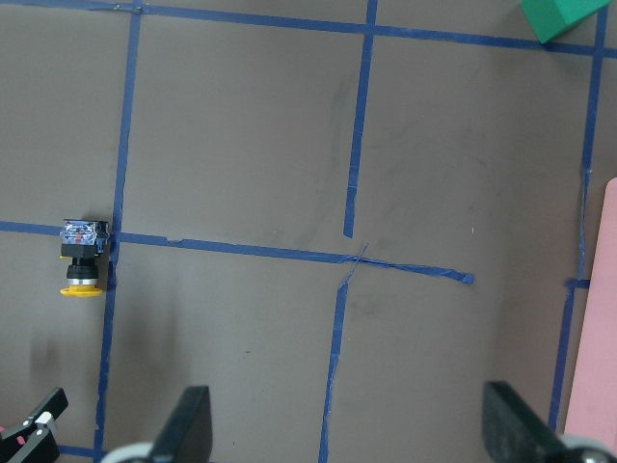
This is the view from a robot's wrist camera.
Q1. Check: the spot at pixel (461, 195) nearer than 22 cm to camera? True or false?
A1. False

Q2. The spot at pixel (309, 384) is how far from the camera (cm)?
A2. Depth: 47.1 cm.

Q3. Depth of the spot at pixel (86, 363) from the viewer (cm)?
A3. It's about 47.5 cm away.

